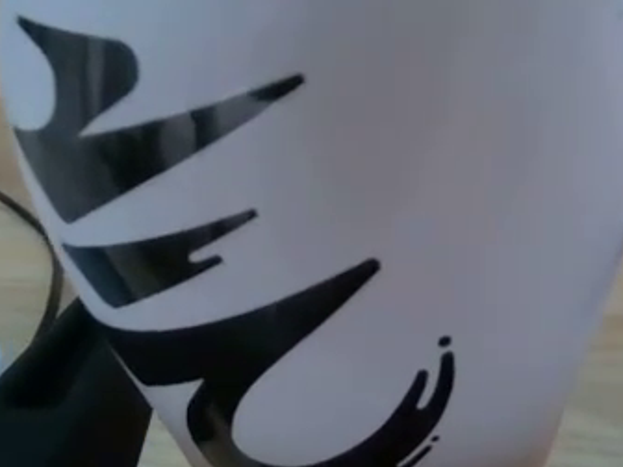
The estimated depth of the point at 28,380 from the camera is 83 mm.
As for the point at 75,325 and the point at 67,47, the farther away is the point at 75,325.
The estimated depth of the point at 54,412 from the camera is 79 mm.
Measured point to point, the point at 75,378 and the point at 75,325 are 10 mm apart.
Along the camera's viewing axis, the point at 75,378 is 85 mm out.
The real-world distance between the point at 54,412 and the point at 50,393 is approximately 6 mm.
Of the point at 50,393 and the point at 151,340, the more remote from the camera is the point at 50,393.
